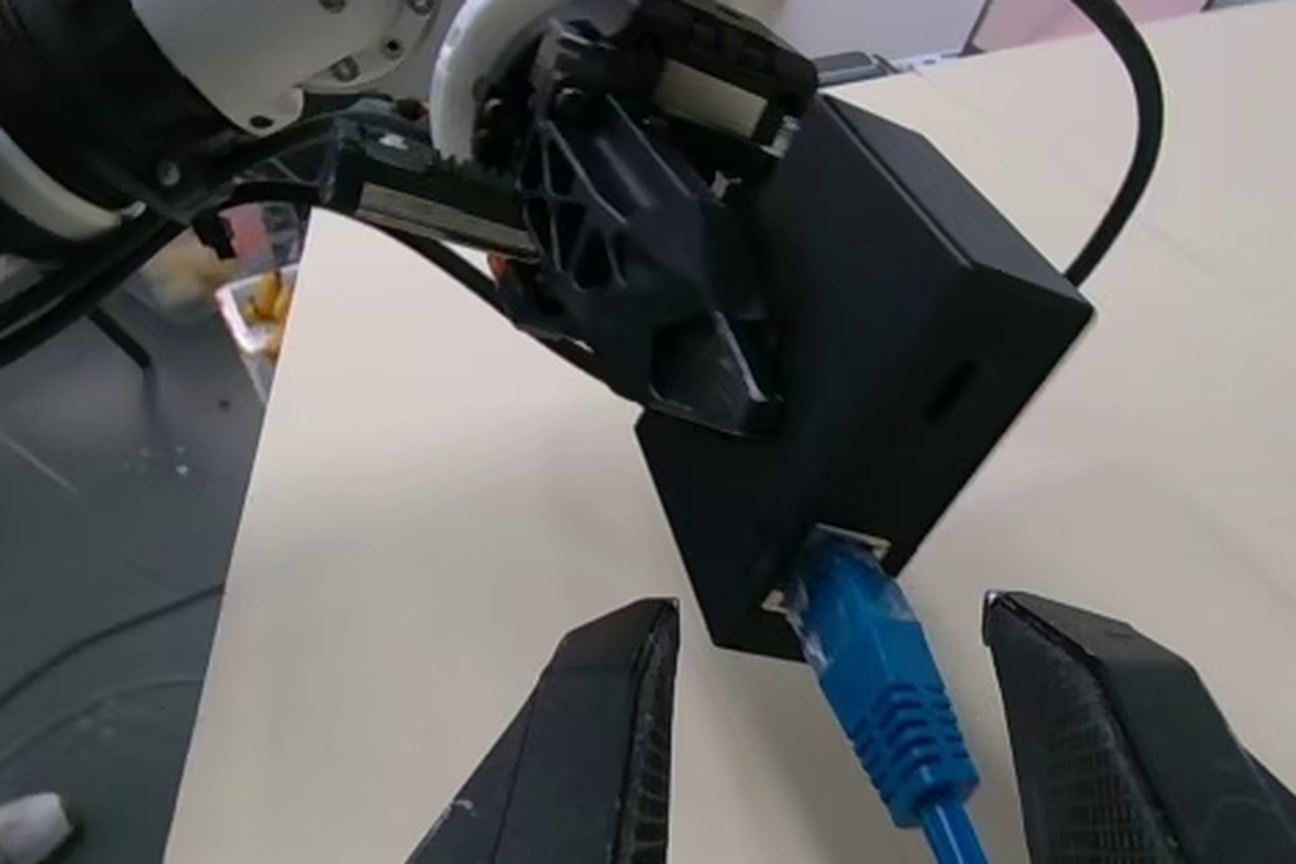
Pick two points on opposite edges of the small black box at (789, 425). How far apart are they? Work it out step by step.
Real size: about 5.6 cm
Endpoints: (685, 563), (970, 188)
Apparent size = sqrt((970 - 685)^2 + (563 - 188)^2) = 471 px
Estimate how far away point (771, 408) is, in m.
0.121
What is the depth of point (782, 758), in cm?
25.8
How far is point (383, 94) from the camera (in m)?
0.237
